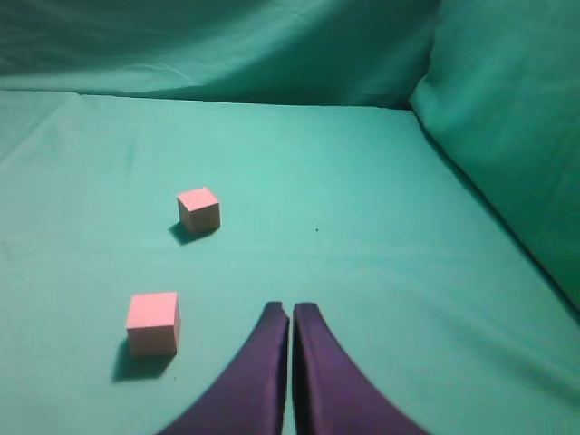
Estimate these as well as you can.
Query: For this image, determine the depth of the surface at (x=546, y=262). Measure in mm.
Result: Approximately 397 millimetres.
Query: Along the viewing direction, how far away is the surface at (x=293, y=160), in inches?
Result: Approximately 22.2 inches.
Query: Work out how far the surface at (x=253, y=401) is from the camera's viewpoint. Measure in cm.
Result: Approximately 7.1 centimetres.
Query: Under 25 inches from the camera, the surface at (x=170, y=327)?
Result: Yep.
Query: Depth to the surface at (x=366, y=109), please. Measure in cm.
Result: Approximately 71.1 centimetres.
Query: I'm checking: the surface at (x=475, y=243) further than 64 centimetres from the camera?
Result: Nope.
